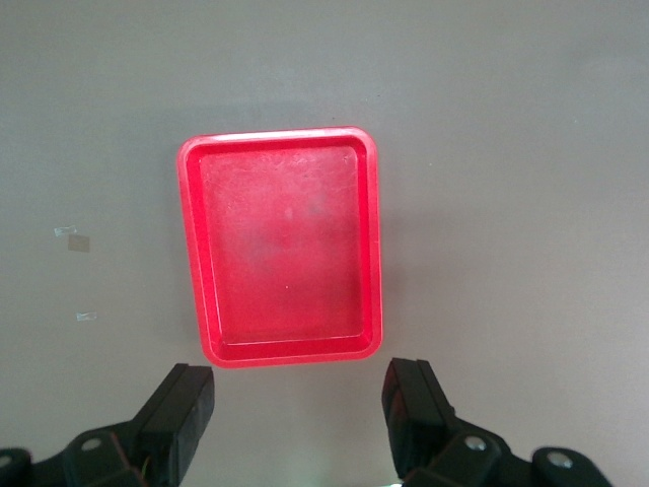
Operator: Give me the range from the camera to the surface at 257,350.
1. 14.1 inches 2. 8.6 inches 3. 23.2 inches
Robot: 3
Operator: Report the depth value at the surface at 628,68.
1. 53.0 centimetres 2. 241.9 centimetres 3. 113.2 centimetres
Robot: 1
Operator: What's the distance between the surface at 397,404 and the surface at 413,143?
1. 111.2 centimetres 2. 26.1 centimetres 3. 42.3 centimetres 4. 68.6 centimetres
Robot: 3
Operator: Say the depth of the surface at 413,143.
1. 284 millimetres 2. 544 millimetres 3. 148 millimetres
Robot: 2
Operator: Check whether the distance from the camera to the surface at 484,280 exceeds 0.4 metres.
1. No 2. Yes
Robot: 2
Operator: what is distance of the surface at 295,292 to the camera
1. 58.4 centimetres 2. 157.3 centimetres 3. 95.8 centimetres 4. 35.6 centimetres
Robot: 1
